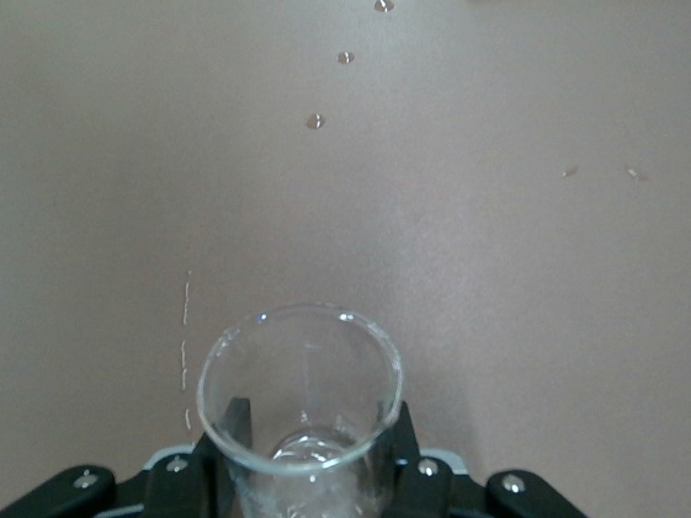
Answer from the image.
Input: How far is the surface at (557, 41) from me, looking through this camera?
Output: 25.7 centimetres.
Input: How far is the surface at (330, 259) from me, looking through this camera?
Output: 19.9 centimetres.
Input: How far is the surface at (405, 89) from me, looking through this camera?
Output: 24.6 centimetres.
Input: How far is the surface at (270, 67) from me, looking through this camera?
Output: 26.2 centimetres.
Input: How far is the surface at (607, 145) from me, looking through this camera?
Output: 21.9 centimetres.
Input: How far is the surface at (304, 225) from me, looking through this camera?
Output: 20.8 centimetres.
